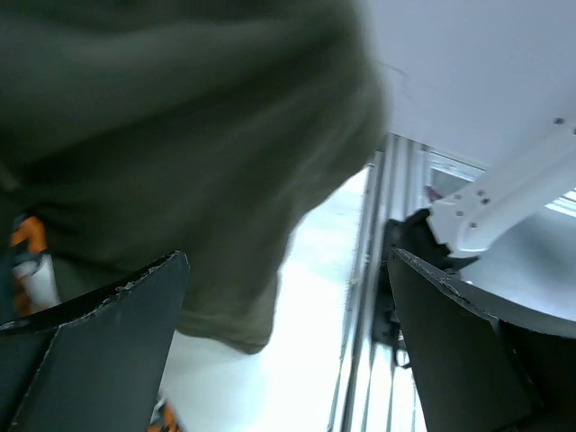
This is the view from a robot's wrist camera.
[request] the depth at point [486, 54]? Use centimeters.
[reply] about 53.5 cm
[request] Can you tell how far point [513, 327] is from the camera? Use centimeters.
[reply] about 7.1 cm
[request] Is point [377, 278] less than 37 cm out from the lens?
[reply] no
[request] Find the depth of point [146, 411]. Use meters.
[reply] about 0.109 m
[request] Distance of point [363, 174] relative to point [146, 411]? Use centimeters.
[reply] about 56.4 cm
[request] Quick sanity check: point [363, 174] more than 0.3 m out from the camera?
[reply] yes
